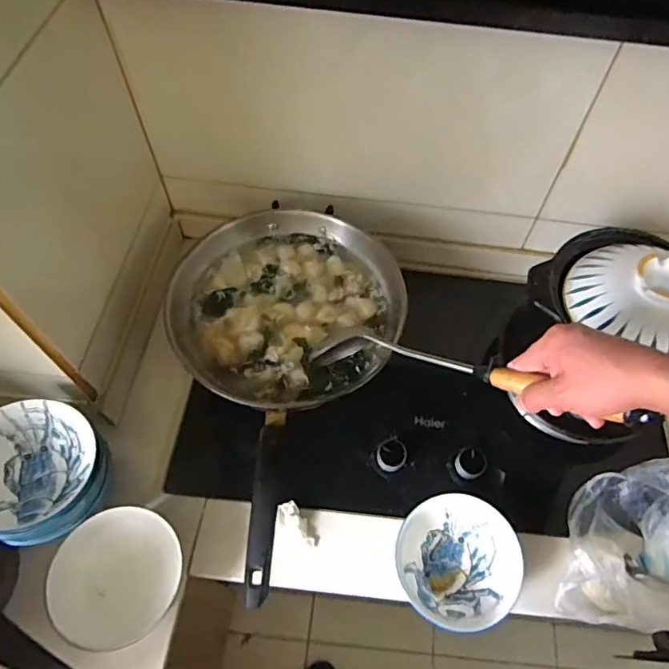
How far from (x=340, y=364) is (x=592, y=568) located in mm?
396

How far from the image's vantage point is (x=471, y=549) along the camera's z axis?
69.1 centimetres

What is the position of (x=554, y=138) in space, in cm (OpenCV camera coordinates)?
(30.8, -27.4, 71.1)

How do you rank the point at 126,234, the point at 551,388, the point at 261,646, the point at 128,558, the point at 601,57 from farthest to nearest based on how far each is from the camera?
the point at 261,646 > the point at 126,234 > the point at 128,558 > the point at 601,57 > the point at 551,388

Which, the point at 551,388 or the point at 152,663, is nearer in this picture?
the point at 551,388

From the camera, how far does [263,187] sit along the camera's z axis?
914mm

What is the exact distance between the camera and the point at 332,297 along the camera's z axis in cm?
75.9

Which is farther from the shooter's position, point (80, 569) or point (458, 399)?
point (458, 399)

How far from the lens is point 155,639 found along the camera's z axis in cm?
64.0

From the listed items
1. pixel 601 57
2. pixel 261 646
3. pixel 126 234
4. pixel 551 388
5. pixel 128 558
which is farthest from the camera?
pixel 261 646

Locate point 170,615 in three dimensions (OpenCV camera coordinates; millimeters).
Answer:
(-194, 336, 648)

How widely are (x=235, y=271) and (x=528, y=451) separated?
20.61 inches

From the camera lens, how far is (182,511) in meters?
0.709

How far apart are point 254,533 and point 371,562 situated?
24.1cm

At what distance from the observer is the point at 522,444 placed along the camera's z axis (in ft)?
2.643

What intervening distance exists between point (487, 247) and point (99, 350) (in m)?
0.632

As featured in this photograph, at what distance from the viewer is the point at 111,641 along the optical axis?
626 mm

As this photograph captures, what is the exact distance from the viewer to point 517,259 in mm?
897

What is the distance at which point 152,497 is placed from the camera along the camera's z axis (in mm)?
715

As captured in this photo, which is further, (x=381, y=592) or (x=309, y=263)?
(x=309, y=263)

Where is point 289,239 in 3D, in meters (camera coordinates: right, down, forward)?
(-0.068, -0.147, 0.813)

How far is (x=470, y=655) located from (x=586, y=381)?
122.3cm

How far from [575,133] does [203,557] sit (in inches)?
29.55
